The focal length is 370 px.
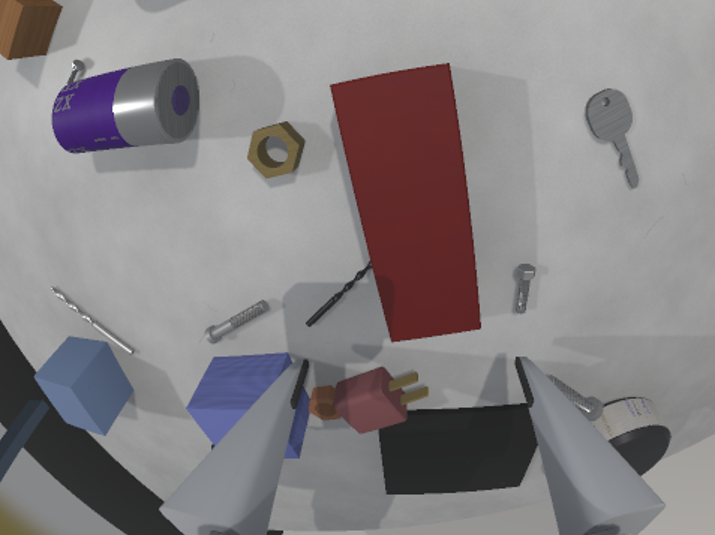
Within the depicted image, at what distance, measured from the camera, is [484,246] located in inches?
6.12

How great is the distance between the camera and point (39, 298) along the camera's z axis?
0.696ft

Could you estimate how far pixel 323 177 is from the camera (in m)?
0.15

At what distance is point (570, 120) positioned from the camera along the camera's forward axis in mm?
124

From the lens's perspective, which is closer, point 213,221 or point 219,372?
point 213,221

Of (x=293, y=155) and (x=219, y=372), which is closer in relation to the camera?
(x=293, y=155)

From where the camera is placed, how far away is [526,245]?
0.501 ft

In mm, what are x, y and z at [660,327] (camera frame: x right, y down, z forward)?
(176, 38, 167)

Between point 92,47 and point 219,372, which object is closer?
point 92,47

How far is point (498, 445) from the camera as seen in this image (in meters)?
0.22

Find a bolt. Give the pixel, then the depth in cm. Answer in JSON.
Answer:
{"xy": [234, 321], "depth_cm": 18.3}

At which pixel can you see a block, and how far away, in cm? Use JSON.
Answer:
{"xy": [412, 198], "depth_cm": 12.2}

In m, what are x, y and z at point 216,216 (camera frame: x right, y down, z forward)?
(-0.065, -0.023, 0.163)

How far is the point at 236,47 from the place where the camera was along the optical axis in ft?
0.41

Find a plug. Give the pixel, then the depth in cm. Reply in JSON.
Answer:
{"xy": [375, 399], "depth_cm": 17.9}

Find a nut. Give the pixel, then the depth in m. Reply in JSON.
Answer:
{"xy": [323, 409], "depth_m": 0.210}

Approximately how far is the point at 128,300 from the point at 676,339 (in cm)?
33.8

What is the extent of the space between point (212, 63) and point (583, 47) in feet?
0.49

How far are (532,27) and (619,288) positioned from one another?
133mm

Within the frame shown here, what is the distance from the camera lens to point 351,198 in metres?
0.15

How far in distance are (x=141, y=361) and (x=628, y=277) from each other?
299 millimetres
